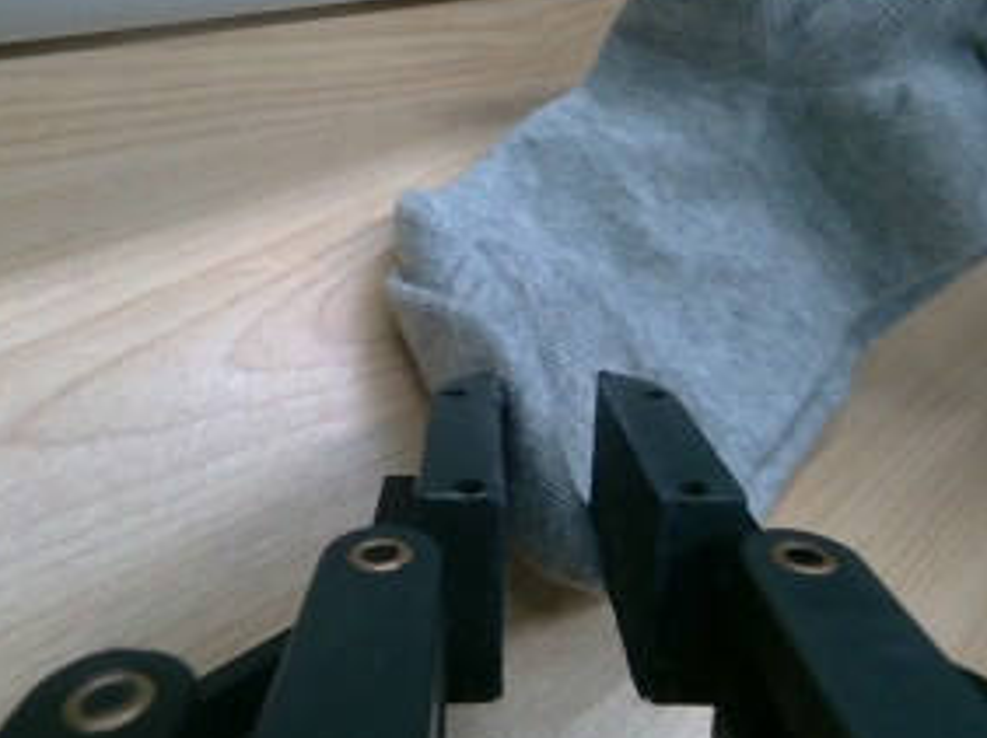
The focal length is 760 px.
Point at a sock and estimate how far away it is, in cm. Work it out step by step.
Location: (747, 222)
Edges: (593, 75), (859, 353)
Size in the image = √((859 − 593)² + (353 − 75)²) = 385 px
Actual size ≈ 8.1 cm
Distance = focal length × actual size ÷ size in the image = 760 × 8.1 ÷ 385 = 16.0 cm
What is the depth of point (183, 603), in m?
0.10
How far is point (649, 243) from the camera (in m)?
0.14
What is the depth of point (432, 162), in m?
0.15
